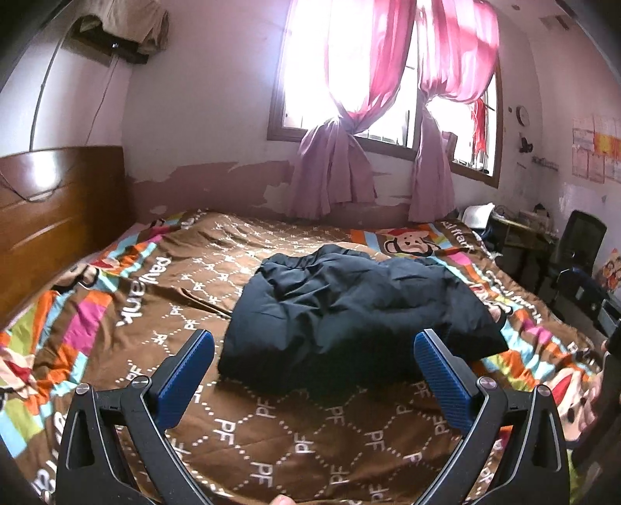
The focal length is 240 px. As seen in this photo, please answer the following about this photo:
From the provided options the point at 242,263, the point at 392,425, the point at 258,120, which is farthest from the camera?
the point at 258,120

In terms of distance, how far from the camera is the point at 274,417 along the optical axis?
26.8 cm

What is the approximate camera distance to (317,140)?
108.5 centimetres

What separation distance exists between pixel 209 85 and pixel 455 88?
4.898ft

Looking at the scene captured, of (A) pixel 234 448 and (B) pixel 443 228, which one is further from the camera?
(B) pixel 443 228

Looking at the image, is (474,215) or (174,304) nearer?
(174,304)

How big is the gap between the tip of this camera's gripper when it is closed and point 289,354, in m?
0.203

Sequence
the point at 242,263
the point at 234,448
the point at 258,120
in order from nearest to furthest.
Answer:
the point at 234,448, the point at 242,263, the point at 258,120

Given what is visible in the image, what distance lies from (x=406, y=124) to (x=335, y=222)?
2.680 feet

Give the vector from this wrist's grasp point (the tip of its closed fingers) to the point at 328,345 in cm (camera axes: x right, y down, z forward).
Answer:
(2.3, 8.5, 18.4)

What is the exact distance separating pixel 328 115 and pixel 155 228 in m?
1.060

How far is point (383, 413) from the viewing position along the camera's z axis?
0.284 meters

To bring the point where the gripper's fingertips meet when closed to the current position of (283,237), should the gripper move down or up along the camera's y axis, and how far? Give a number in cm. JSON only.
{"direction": "up", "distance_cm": 13.4}

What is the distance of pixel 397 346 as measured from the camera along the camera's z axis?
0.318 metres

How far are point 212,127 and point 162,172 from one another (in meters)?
0.380

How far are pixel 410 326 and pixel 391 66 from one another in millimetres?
1389

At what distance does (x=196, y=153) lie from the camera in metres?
1.058

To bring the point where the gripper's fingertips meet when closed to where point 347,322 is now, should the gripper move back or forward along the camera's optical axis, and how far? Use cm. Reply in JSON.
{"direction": "forward", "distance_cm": 20.7}

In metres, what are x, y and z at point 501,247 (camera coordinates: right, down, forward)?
(1.236, -0.086, 1.167)

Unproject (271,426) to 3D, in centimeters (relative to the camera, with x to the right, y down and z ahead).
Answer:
(-5.5, 22.2, 25.2)

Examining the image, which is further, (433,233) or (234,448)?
(433,233)

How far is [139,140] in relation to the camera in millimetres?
922

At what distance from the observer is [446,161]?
122.7cm

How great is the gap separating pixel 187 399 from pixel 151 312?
48.4cm

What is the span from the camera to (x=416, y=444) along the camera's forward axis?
9.07 inches

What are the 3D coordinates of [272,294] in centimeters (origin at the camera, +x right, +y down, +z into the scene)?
(-7.3, 6.1, 41.9)

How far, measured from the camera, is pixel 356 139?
1.177 m
